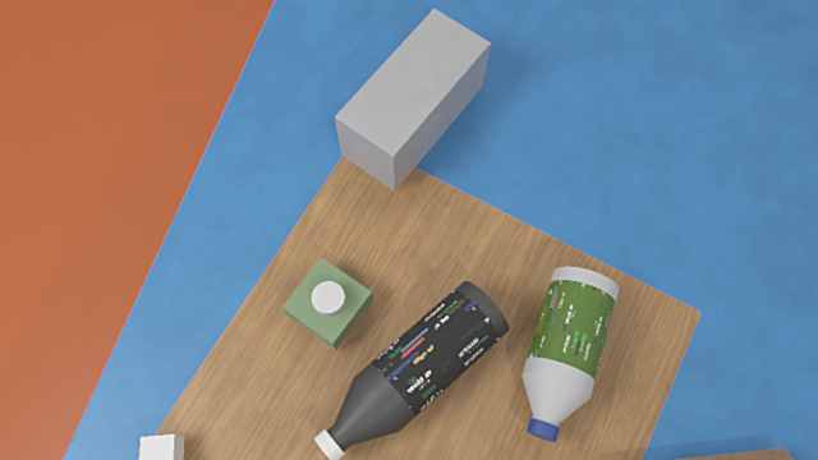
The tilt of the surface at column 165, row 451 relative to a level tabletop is 0 deg.
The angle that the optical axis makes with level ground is 69 deg.
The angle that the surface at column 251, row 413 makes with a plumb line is 90 deg.
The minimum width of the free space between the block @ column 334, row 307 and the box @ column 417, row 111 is 12.0 centimeters.
